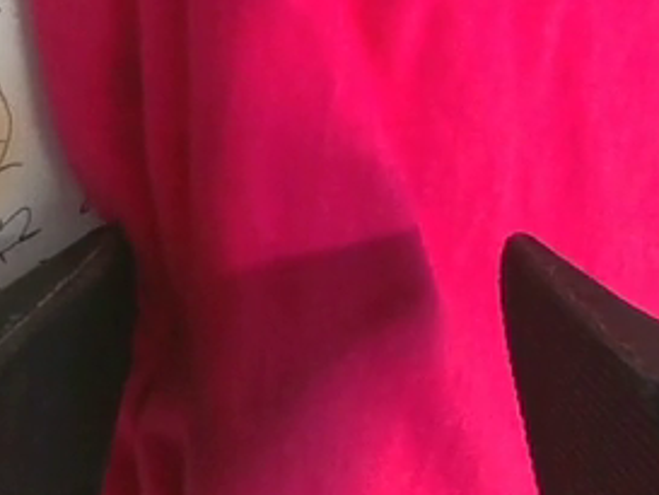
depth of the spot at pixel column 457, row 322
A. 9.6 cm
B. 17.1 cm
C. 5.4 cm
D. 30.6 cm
B
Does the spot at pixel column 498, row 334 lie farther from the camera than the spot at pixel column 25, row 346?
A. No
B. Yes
B
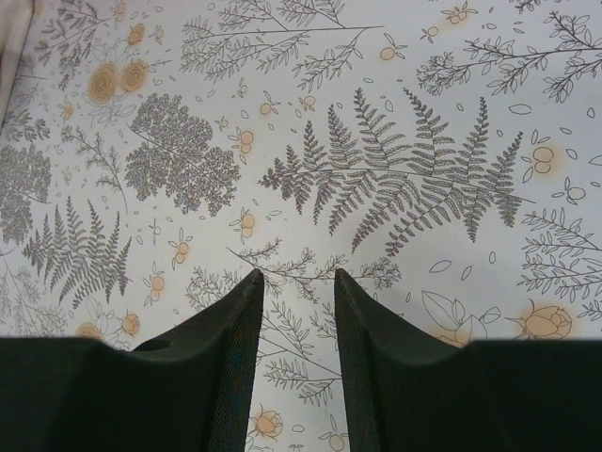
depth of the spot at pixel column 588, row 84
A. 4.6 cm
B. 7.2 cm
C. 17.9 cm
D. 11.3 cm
C
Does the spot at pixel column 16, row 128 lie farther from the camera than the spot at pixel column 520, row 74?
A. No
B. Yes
B
